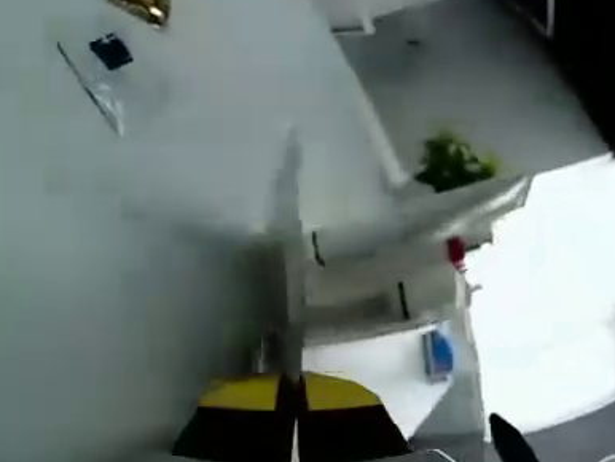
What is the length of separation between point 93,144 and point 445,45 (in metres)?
3.405

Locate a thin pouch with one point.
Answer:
(287, 255)

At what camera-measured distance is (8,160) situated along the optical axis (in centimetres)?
8.5

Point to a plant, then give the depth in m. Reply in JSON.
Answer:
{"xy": [451, 161], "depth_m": 0.942}

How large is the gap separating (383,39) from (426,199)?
11.306 feet

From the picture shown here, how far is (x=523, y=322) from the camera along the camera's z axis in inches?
74.56

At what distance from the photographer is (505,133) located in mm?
2298

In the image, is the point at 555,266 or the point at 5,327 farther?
the point at 555,266

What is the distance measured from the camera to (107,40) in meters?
0.141

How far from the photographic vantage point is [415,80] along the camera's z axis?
2746 mm

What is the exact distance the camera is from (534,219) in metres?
2.058

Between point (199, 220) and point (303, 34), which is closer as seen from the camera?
point (199, 220)

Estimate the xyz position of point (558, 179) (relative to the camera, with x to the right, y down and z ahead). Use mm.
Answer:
(1931, -386, 2030)

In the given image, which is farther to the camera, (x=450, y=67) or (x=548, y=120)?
(x=450, y=67)

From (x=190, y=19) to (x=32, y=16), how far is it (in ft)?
0.511

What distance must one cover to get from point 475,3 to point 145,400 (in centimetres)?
399.9

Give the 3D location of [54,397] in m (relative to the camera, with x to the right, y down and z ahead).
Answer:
(-0.085, 0.058, 0.080)

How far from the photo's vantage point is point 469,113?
2.472 metres

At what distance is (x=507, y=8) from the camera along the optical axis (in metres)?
2.477
